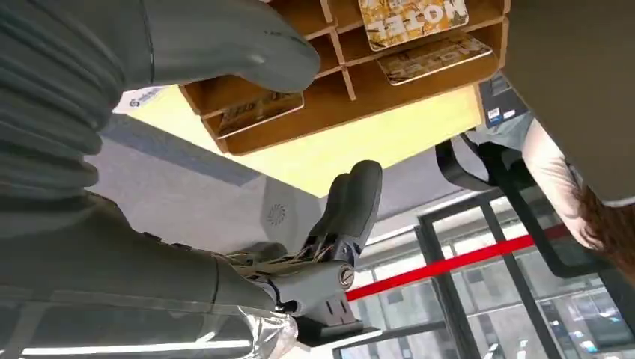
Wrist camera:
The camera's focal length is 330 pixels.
Input: From this vantage point, how far off is point 394,75 (metres)? Number only.
Output: 0.19
Input: I want to know how far point 394,75 is from point 552,223. Answer in metres. Number only.
Output: 1.04
Input: Point 472,324 vs point 411,256: is the first one farther from the camera?
Output: No
Input: Point 541,107 — depth (metres)? Number only.
Output: 0.23
Input: quick q: point 450,234 farther from cam than point 199,238?
Output: Yes
